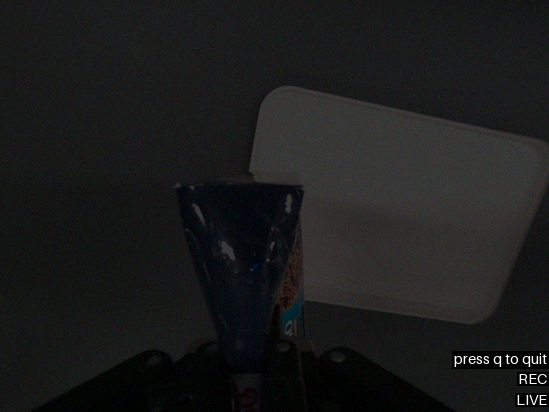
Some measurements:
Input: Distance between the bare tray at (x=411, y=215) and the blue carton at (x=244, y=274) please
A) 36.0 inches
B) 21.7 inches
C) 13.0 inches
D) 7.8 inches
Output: C
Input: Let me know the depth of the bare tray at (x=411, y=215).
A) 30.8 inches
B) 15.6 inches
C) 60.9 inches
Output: B
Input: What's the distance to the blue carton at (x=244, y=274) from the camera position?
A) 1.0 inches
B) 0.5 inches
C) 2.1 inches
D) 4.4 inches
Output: D
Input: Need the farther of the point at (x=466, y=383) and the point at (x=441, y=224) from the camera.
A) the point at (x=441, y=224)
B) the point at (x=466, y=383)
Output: B
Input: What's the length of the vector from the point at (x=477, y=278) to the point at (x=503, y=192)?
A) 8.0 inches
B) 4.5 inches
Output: B
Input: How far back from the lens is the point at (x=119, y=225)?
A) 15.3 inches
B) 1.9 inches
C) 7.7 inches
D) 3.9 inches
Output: A
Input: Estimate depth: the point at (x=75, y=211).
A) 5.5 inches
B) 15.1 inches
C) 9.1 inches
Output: B
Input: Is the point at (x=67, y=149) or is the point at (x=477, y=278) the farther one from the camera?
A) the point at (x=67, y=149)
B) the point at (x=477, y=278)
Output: B
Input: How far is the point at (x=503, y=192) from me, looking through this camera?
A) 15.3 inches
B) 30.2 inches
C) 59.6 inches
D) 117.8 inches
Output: A
